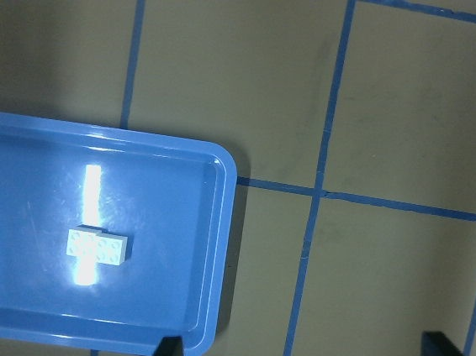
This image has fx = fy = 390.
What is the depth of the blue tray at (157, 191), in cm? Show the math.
Actual size ≈ 26.3 cm
Edges: (92, 349), (120, 129)
Size in pixels = √((120 − 92)² + (349 − 129)²) = 222 px
Depth = focal length × actual size ÷ size in pixels = 390 × 26.3 ÷ 222 = 46.2 cm
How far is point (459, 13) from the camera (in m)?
0.465
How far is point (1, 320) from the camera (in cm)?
46.9
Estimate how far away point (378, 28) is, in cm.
46.4
